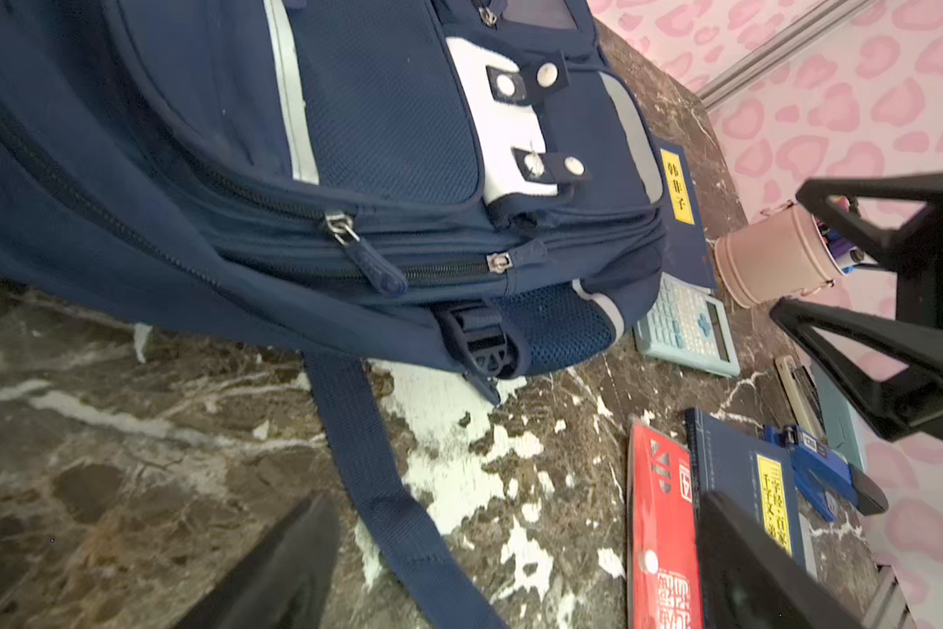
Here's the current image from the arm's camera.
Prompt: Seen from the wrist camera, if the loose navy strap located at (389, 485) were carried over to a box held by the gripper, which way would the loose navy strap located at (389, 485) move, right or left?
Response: Right.

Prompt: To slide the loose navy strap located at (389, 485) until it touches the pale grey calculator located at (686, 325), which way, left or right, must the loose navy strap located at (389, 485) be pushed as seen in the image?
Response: Right.

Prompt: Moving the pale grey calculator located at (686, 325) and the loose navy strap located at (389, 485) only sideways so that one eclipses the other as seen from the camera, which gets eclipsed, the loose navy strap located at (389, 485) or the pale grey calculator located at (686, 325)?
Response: The pale grey calculator.

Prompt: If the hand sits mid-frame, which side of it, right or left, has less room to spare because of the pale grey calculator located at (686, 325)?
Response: Right.

